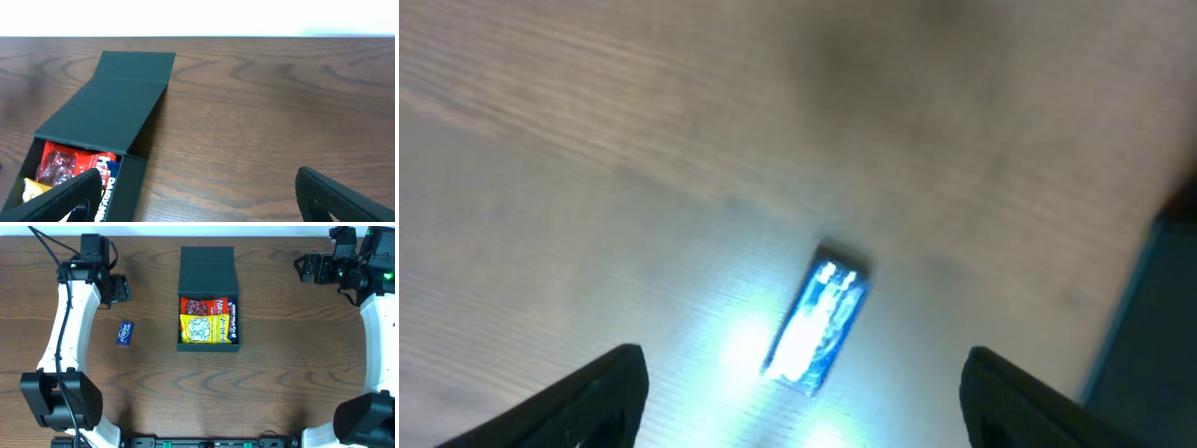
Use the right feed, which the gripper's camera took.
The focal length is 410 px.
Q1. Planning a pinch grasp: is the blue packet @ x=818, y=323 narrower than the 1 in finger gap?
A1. No

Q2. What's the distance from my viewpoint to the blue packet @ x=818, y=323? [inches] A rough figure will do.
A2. 10 in

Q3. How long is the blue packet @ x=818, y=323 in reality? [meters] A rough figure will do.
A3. 0.09 m

